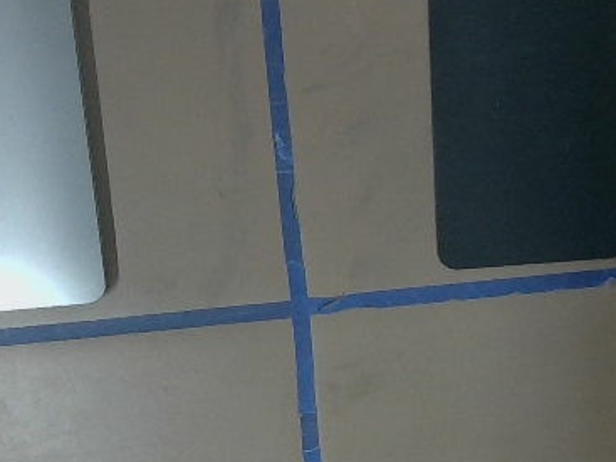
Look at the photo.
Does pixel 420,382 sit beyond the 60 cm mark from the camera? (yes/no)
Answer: No
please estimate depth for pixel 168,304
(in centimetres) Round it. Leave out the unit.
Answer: 44
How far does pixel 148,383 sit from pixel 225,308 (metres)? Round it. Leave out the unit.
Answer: 0.06
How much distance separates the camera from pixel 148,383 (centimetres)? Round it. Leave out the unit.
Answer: 44
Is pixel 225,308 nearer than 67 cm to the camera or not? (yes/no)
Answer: Yes
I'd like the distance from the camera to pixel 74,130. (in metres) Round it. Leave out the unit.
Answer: 0.42
